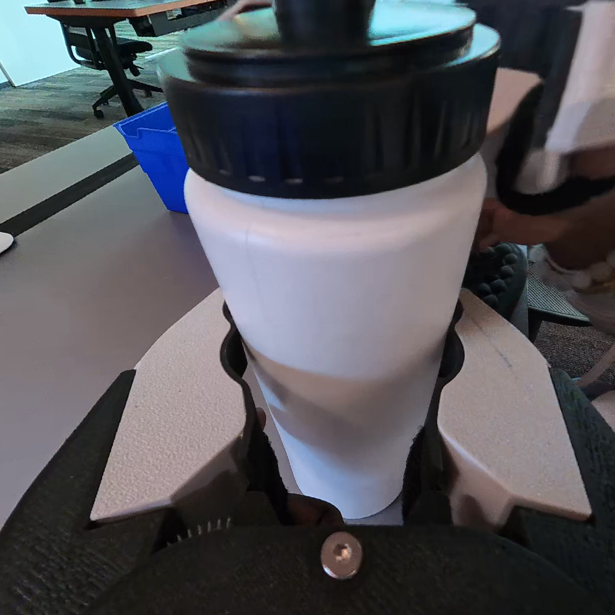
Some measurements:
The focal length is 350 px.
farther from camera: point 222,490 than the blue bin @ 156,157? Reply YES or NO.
NO.
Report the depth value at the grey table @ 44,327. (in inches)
13.1 in.
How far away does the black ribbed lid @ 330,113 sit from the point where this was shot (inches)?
2.0 in.
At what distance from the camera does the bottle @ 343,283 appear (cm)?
6.7 cm.
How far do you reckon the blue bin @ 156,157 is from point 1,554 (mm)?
411 mm.
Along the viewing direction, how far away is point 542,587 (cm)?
4.2 cm.
